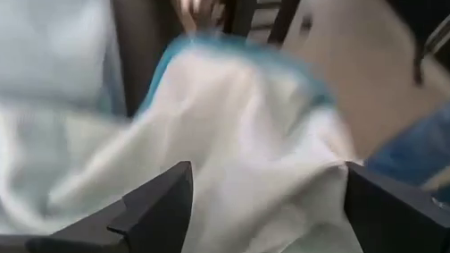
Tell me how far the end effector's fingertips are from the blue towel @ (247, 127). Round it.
2 cm
